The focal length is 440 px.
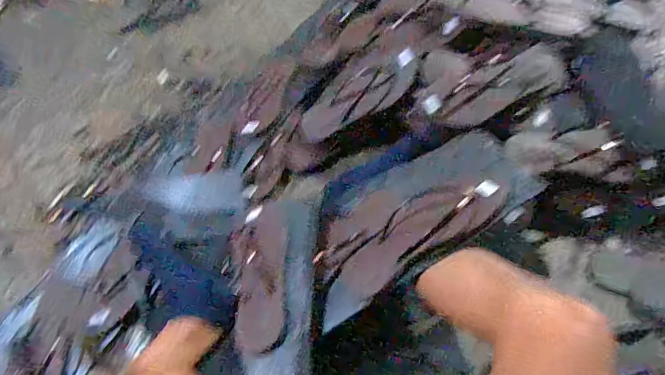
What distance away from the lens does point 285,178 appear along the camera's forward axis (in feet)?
2.648

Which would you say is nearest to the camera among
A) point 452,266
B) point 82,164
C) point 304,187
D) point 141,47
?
point 452,266

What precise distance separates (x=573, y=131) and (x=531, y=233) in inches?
7.05

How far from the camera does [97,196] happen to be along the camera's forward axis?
835mm

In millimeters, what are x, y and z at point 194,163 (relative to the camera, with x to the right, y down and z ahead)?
(-250, -44, 808)

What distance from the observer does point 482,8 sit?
2.555ft

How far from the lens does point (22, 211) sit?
85.3 cm

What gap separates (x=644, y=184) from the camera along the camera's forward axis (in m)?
0.712

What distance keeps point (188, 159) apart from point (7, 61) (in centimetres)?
69.3

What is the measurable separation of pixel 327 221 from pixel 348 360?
0.639ft

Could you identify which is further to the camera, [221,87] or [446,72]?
[221,87]

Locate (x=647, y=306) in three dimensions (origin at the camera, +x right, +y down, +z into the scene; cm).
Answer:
(46.9, 17.7, 66.2)

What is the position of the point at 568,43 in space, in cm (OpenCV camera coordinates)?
(39.5, -24.1, 74.4)

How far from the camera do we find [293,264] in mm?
627

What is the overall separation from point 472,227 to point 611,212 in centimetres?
30.7

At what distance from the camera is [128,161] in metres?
0.861

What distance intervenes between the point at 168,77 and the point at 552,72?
774mm

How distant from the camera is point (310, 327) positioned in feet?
1.875

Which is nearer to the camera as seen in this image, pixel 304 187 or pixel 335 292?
pixel 335 292

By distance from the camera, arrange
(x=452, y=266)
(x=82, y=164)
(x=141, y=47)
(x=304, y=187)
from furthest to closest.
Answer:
(x=141, y=47), (x=82, y=164), (x=304, y=187), (x=452, y=266)

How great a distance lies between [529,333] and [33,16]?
1.370 m

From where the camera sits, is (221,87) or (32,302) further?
(221,87)

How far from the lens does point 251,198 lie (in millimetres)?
781
